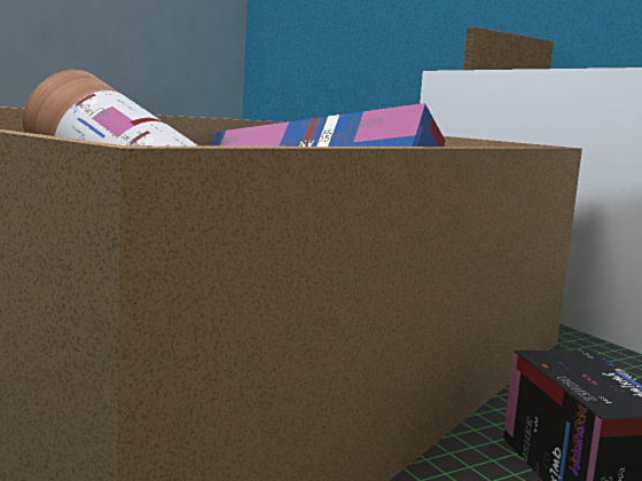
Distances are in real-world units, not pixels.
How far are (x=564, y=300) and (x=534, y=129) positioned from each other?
0.725 ft

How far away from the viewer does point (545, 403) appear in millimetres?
468

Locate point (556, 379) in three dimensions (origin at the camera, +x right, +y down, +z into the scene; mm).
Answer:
(159, 94, 461)

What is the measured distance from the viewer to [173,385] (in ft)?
0.927

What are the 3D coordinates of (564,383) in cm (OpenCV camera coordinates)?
(16.2, 9.5, 45.6)

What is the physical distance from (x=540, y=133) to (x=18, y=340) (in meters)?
0.727

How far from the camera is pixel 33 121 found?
55.3 cm

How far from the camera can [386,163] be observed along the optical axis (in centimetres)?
39.3

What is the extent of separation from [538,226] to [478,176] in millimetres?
167

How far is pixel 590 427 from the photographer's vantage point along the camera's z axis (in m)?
0.413

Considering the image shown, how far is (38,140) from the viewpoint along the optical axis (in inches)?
10.61

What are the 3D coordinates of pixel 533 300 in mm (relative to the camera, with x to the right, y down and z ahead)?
(207, 59, 669)

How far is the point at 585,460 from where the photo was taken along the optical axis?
41.8cm

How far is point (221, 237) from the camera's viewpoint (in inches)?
11.49

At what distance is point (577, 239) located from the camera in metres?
0.827

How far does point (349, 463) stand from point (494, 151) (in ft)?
0.841
